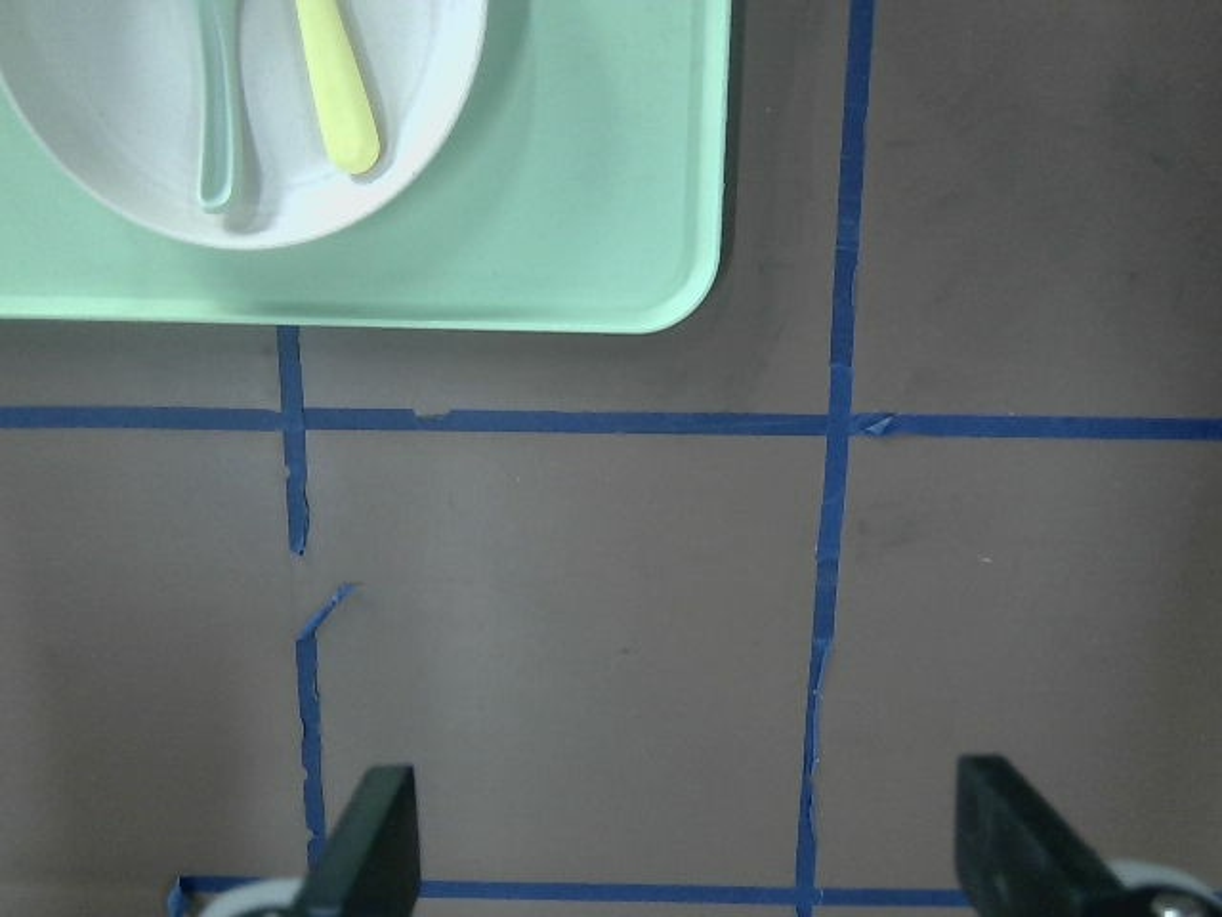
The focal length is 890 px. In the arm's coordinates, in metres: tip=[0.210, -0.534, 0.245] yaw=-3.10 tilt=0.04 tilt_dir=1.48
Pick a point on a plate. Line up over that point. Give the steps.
Plate: pixel (104, 75)
Going straight down, the gripper lands at: (648, 512)
Error right in the picture: about -0.218 m
Error up in the picture: about 0.191 m
Picture right, in the arm's axes = (cos(yaw), sin(yaw)) = (cos(-3.10), sin(-3.10)) = (-0.999, -0.042)
Picture up, in the arm's axes = (-sin(yaw), cos(yaw)) = (0.042, -0.999)
Move = error right * picture right + error up * picture up = -0.218 * (-0.999, -0.042) + 0.191 * (0.042, -0.999) = (0.226, -0.182) m
Goal = tip + move = (0.210, -0.534) + (0.226, -0.182) = (0.436, -0.716) m
Distance to move = sqrt(0.226^2 + (-0.182)^2) = 0.290 m
Lined up before moving (within 0.02 m)? 0.290 >= 0.02, so no
